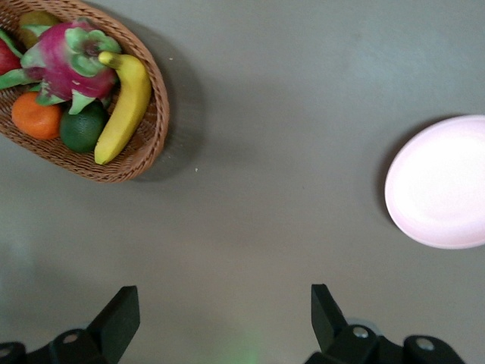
Query: Moving forward 20in along where it's aimed, does the hand stay short of the wicker basket at pixel [135, 159]? Reply YES or NO.
Result: NO
Query: If I'm the end effector, what's the offset to the dragon fruit at pixel [63, 62] from my fingertips?
Result: left by 8.2in, then up by 7.2in, then forward by 8.4in
Query: In image terms, is the pink plate at pixel [435, 182] left of the end effector? Reply YES or NO.
Result: NO
